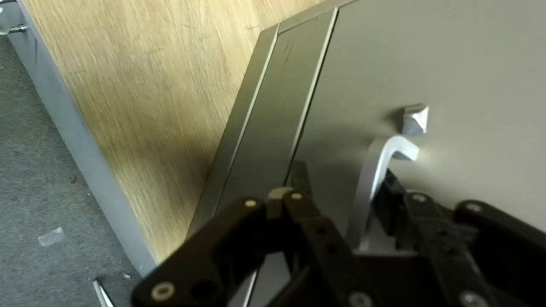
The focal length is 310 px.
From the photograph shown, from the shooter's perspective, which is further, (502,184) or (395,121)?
(395,121)

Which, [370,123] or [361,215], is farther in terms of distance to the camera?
[370,123]

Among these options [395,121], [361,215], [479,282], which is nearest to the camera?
[479,282]

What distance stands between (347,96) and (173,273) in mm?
176

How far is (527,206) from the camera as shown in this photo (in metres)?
0.121

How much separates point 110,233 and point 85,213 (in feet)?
0.344

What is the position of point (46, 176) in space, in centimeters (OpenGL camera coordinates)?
(-69.3, -7.0, -94.9)

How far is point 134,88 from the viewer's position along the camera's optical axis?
298 mm

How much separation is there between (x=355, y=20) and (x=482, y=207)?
189 millimetres

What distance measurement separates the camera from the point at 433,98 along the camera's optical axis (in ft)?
0.560

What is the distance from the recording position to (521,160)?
13.0 cm

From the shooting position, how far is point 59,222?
972mm

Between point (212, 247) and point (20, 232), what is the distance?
110.8 centimetres

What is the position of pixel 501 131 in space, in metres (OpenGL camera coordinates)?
(0.101, 0.010, -0.140)

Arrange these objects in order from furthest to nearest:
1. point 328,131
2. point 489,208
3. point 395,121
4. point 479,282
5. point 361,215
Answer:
point 328,131, point 395,121, point 361,215, point 489,208, point 479,282

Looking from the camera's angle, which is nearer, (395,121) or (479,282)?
(479,282)

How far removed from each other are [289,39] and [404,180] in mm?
223

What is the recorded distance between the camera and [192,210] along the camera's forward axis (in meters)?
0.340

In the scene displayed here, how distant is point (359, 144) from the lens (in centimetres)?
19.6

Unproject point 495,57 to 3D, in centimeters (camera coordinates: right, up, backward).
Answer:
(10.8, 4.8, -15.5)

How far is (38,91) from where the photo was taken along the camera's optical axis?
2.922ft

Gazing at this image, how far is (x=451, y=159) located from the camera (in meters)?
0.150

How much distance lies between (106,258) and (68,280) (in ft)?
0.391
